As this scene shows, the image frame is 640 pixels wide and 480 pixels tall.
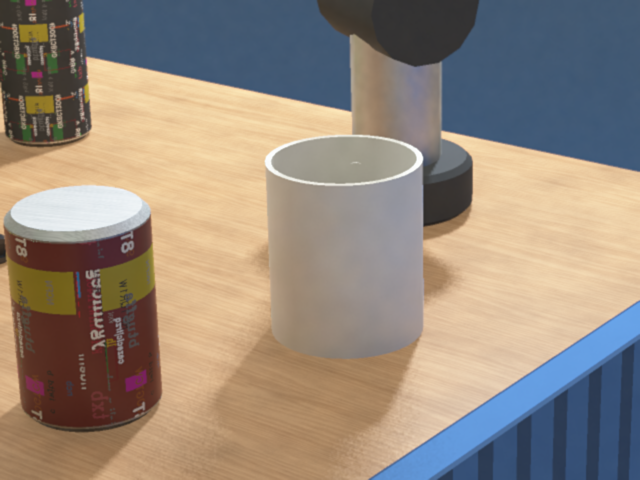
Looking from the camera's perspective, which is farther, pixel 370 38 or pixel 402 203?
pixel 370 38

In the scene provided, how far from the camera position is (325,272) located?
96.9 centimetres

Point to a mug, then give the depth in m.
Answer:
(345,245), 0.962 m

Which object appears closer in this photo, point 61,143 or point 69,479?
point 69,479

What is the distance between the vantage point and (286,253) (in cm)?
97.9

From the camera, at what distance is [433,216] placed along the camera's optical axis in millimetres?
1167

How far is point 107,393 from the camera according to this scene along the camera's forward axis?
35.54 inches

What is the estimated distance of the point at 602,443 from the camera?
29.05 inches

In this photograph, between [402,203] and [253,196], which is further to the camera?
[253,196]

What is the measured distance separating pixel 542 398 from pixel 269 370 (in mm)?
302

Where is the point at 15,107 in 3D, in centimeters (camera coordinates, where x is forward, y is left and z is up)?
(133.8, 22.8, 9.9)

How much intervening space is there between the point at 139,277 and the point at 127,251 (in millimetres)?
18

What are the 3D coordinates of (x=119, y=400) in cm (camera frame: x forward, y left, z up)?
(90.7, 10.2, -8.1)

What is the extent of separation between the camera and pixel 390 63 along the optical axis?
3.763ft

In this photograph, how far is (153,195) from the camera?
4.075ft

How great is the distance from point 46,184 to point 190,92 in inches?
9.29

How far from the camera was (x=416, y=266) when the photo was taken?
99.2 cm

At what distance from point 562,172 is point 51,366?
0.491 m
